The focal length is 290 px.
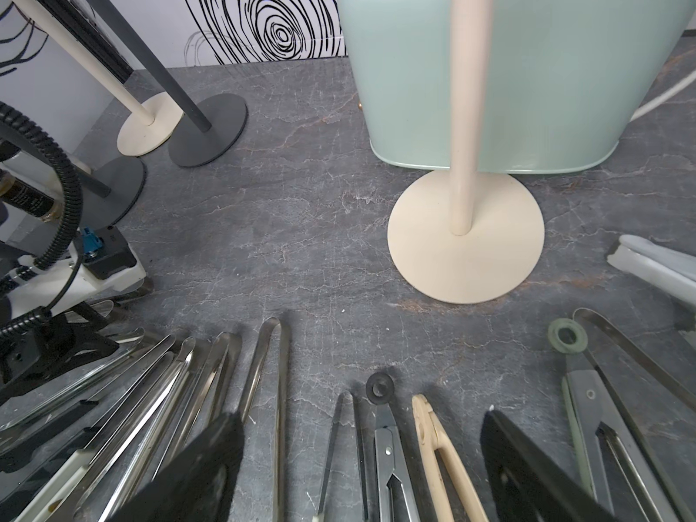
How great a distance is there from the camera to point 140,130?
1.720 ft

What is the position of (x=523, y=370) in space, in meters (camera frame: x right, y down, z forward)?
(0.135, 0.078, 0.218)

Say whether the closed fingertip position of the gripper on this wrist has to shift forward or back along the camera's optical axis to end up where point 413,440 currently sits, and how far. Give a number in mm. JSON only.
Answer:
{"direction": "forward", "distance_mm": 126}

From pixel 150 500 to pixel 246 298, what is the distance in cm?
27.0

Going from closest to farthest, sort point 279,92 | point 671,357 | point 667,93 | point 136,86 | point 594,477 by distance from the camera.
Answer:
1. point 594,477
2. point 671,357
3. point 667,93
4. point 279,92
5. point 136,86

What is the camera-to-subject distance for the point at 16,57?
0.546m

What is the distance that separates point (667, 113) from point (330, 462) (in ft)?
1.367

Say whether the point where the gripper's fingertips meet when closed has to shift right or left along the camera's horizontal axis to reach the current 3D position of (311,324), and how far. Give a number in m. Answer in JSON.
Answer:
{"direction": "left", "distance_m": 0.040}

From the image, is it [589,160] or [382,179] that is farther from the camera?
[382,179]

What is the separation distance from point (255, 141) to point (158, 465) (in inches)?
14.47

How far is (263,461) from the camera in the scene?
252mm

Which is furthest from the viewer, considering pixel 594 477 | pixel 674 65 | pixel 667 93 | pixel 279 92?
pixel 279 92

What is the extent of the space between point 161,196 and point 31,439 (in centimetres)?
29.3

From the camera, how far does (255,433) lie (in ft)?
0.863

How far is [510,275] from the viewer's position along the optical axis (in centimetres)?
24.2

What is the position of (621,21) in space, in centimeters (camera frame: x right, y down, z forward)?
(15.2, -12.4, 15.4)

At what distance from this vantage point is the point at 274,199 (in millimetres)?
368

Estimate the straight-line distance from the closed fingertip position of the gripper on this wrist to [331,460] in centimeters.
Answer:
17.1

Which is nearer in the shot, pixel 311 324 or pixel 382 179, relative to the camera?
pixel 311 324

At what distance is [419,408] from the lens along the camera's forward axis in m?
0.213

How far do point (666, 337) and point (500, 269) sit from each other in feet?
0.381

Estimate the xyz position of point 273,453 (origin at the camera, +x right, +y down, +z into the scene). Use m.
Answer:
(-0.061, 0.151, 0.248)

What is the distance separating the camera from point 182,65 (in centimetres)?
61.9

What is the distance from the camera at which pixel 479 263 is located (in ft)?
0.835

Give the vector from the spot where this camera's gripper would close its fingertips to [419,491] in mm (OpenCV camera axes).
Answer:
(46, 101, 109)

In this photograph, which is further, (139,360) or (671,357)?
(139,360)

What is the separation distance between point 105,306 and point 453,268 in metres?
0.400
